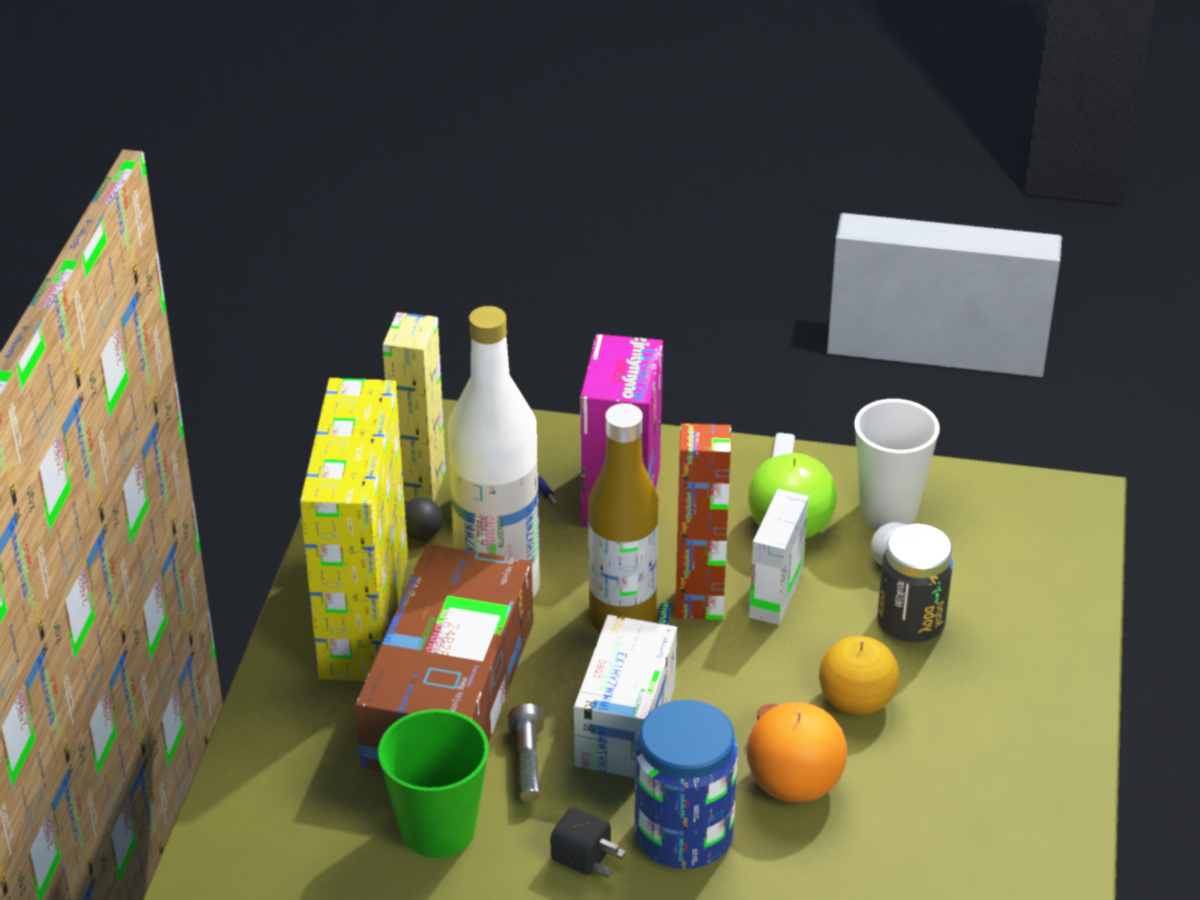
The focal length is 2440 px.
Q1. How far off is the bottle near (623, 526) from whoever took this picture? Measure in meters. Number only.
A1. 2.07

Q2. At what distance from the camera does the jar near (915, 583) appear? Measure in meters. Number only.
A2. 2.10

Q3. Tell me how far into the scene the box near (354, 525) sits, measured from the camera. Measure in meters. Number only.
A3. 2.00

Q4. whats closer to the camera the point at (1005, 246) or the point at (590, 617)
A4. point at (590, 617)

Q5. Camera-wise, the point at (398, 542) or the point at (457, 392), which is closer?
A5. point at (398, 542)

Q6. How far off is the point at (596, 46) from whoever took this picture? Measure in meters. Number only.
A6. 4.37

